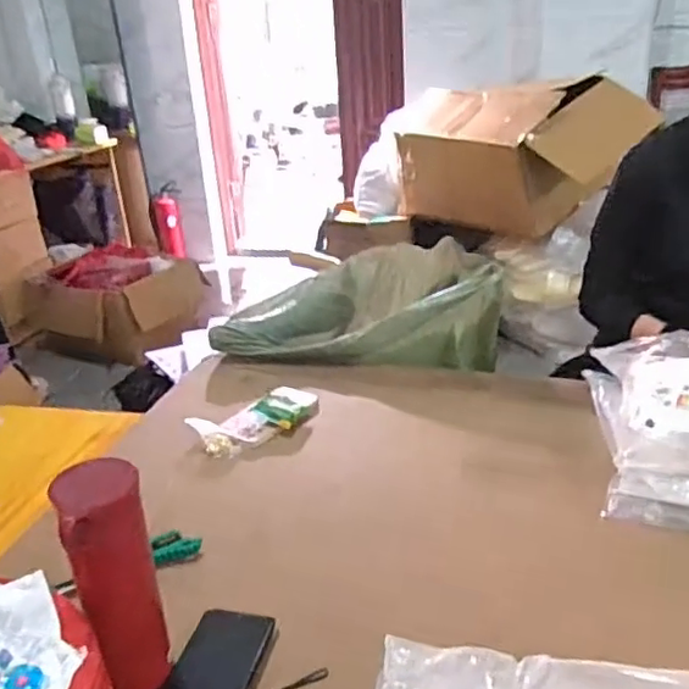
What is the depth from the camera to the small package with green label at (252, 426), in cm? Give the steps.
Edge pixels: (200, 440), (319, 399)
Physical size across the view ≈ 18.2 cm
Apparent size = √((319 - 200)² + (440 - 399)²) = 126 px
Focal length ≈ 720 px
Distance from the camera = focal length · physical size / apparent size = 720 · 18.2 / 126 = 104.0 cm
